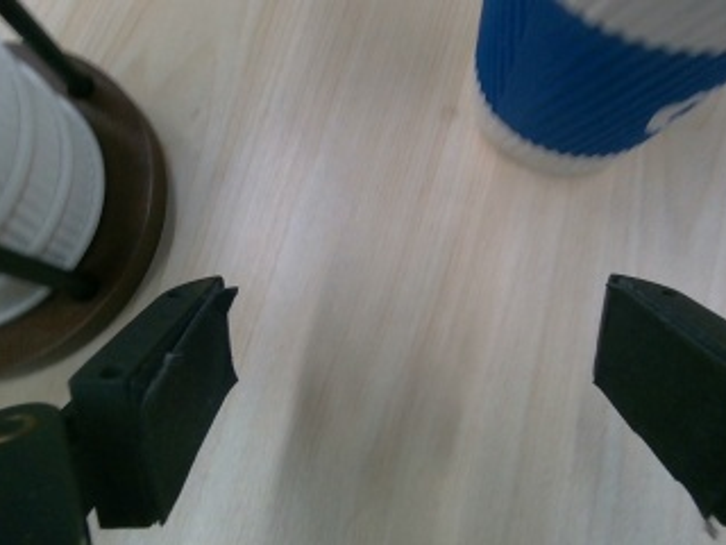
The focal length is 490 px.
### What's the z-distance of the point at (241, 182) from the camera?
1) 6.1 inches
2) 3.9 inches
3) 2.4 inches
1

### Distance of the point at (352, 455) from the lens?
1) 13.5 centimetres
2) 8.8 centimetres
1

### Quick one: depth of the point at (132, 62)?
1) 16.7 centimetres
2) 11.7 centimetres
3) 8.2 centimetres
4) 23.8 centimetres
1

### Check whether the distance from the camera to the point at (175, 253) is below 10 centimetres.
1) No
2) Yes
1

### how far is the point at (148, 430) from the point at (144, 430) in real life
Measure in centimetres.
0.1 centimetres

